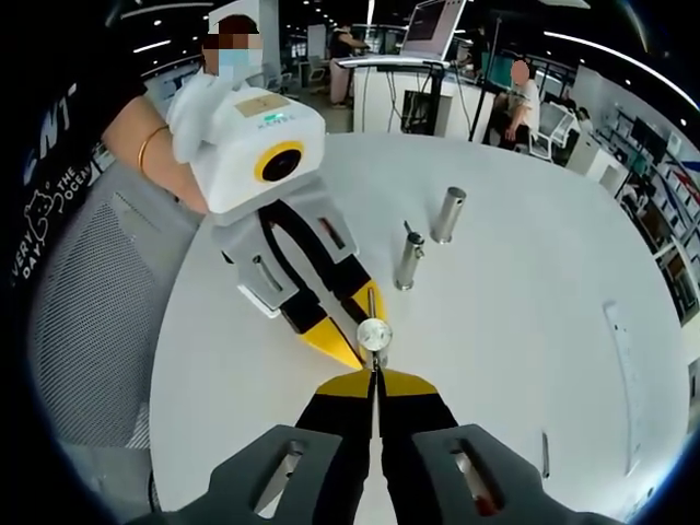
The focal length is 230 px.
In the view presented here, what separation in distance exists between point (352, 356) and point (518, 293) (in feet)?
0.627

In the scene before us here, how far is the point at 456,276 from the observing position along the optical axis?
22.4cm

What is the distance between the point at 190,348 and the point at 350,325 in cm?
15.9

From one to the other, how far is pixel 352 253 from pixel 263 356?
115mm

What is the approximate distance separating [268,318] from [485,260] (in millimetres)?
232

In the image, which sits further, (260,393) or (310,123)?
(260,393)

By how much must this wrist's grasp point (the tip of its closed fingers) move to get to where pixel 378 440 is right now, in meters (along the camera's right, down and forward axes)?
(0.006, 0.065, 0.009)

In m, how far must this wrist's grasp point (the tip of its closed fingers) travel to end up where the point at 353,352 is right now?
0.021

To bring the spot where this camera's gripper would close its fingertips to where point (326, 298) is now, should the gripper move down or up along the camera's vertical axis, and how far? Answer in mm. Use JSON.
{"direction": "up", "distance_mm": 34}

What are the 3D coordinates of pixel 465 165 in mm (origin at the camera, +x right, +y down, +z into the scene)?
(185, -186, 369)

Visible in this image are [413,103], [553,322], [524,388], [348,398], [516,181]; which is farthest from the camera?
[413,103]

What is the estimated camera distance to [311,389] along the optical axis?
157 mm

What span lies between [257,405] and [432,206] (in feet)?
0.968

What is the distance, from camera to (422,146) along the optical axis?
1.335 feet

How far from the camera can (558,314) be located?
7.65 inches

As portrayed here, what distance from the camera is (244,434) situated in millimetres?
128

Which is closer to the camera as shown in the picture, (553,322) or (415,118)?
(553,322)

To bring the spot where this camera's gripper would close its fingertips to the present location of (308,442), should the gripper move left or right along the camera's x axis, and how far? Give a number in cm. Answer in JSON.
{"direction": "left", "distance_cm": 2.0}

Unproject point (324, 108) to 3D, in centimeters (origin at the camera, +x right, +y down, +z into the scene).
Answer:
(-61.0, -239.9, 288.5)

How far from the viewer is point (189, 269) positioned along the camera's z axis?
0.719 ft

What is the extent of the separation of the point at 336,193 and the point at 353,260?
175mm

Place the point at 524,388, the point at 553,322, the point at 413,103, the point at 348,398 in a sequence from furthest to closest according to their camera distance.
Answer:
1. the point at 413,103
2. the point at 553,322
3. the point at 524,388
4. the point at 348,398

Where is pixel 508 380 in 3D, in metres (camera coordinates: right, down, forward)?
(0.127, 0.100, 0.158)

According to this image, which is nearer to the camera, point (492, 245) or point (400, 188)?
point (492, 245)

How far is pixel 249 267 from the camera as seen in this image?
12.4cm

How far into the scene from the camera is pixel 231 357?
0.548 ft

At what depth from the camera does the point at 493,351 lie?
0.577ft
